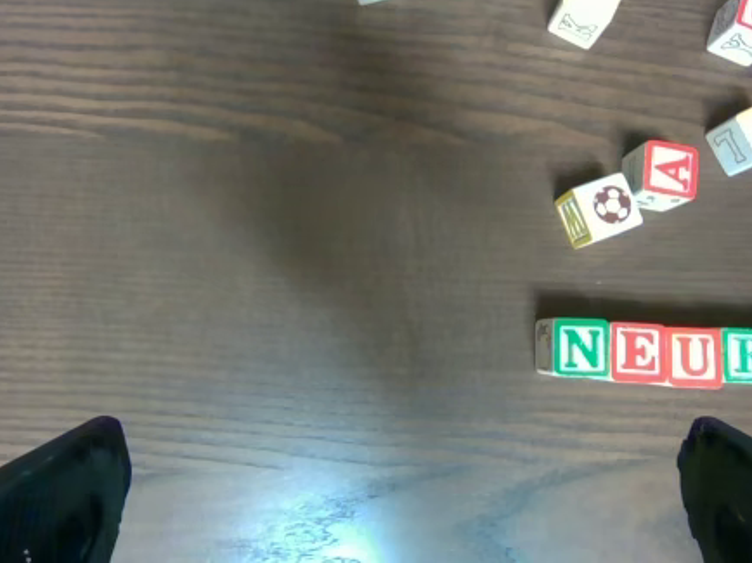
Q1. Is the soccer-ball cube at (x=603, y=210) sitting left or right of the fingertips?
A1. right

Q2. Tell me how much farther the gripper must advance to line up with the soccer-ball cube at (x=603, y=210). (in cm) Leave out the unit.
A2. 20.6

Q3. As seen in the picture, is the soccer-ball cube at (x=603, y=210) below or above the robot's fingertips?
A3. above

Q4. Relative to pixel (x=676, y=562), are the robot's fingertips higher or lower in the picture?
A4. higher

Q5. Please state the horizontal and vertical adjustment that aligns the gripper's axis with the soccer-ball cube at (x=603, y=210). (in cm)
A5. 10.8 right; 3.9 down

